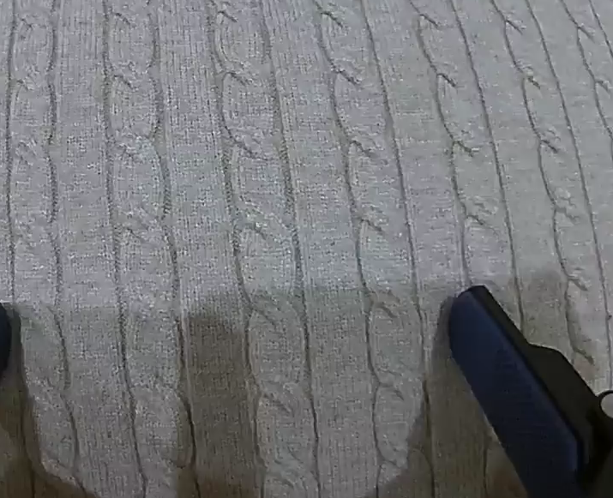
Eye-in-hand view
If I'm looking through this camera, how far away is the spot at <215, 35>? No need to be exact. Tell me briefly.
12 cm.
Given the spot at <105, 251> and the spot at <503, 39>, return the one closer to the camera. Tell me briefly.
The spot at <105, 251>, it seems.
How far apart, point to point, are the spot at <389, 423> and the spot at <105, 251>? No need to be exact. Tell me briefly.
approx 7 cm
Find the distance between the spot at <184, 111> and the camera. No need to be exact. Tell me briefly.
Close to 12 cm.
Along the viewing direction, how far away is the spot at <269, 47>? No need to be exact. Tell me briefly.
The spot at <269, 47> sits about 12 cm away.
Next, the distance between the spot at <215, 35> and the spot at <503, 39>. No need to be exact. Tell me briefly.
I get 8 cm.
